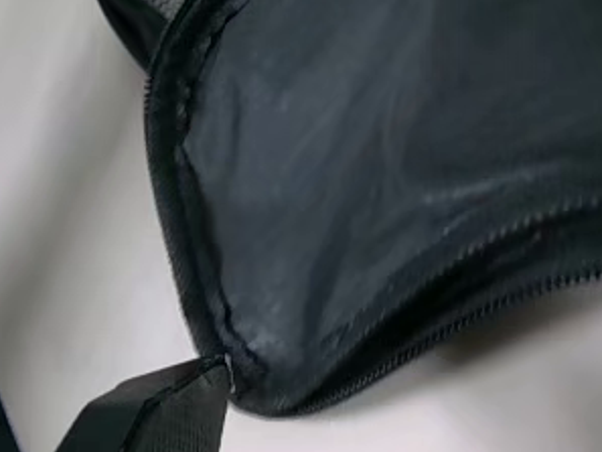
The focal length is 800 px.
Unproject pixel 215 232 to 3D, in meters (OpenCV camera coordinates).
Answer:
(-0.021, 0.002, 0.204)

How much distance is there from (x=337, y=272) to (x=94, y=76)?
197 mm

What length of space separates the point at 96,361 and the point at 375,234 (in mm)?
130

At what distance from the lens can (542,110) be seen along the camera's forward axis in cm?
12.6

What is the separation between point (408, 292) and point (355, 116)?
5.2 centimetres

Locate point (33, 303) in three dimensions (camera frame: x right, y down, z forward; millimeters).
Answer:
(-93, 28, 294)

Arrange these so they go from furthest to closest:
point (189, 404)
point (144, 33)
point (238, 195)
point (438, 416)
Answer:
1. point (144, 33)
2. point (238, 195)
3. point (438, 416)
4. point (189, 404)

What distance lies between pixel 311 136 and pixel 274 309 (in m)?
0.04

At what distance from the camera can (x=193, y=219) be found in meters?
0.21

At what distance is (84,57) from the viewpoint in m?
0.34

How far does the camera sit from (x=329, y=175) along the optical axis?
0.17m

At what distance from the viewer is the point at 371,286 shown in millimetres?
144

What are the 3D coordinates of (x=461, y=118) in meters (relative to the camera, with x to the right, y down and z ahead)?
(0.028, -0.019, 0.141)

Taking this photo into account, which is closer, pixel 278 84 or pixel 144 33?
pixel 278 84

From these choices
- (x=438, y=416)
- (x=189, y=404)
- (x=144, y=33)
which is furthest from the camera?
(x=144, y=33)

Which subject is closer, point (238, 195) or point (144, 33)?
point (238, 195)

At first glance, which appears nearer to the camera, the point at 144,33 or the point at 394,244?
the point at 394,244

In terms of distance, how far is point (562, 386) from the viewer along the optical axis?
0.383 ft

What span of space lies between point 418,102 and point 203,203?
3.06 inches

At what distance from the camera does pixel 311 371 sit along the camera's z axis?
5.96 inches

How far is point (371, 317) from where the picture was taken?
14.0cm

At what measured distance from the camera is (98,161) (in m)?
0.29

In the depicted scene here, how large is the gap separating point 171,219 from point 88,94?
0.413ft
